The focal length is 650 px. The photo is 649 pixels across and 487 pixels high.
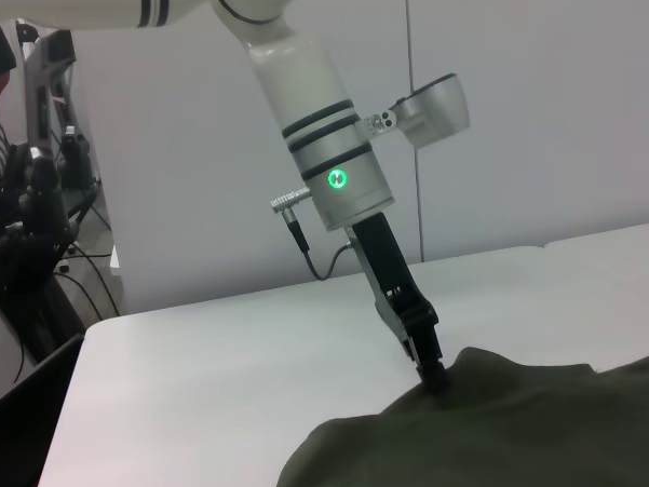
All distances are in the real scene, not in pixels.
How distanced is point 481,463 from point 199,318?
0.428 meters

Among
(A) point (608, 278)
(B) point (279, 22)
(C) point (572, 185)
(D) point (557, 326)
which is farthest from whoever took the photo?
(C) point (572, 185)

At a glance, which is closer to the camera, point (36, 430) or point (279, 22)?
point (279, 22)

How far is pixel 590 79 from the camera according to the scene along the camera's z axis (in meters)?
0.879

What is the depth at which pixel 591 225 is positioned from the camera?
3.119 feet

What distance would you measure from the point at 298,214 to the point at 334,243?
0.064 meters

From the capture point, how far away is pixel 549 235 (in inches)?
37.11

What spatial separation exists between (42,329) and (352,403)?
55.83 inches

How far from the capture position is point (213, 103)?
79.7 centimetres

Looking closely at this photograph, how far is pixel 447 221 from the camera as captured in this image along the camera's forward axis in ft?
2.970

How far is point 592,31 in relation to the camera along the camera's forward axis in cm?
85.9

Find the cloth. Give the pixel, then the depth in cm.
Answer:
[516, 434], 47.6 cm

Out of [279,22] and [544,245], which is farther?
[544,245]

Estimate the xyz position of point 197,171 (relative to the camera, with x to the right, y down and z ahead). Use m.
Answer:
(-0.160, -0.091, 0.821)

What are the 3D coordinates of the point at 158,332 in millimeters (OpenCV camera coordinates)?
(-192, 102, 758)

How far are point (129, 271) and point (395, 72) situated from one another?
42.5 cm

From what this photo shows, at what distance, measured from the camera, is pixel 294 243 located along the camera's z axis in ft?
2.865

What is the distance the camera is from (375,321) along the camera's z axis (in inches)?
28.29
